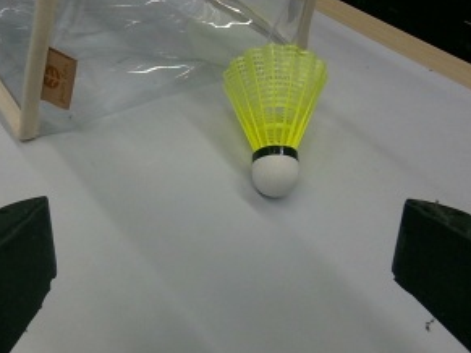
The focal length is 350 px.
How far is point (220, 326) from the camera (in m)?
0.156
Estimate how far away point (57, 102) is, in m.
0.207
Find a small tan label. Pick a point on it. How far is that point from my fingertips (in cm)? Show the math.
Where the fingertips would meet: at (221, 208), depth ≈ 11.2 cm
Small tan label: at (60, 78), depth ≈ 19.9 cm
Forward = object depth − fingertip depth = 19.9 − 11.2 = 8.7 cm
Right of the fingertips ≈ -8.4 cm
Down from the fingertips ≈ -6.8 cm
Total distance = √(forward² + right² + down²) = √(8.7² + (-8.4)² + (-6.8)²) = 13.9 cm
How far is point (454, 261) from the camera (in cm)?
7.3
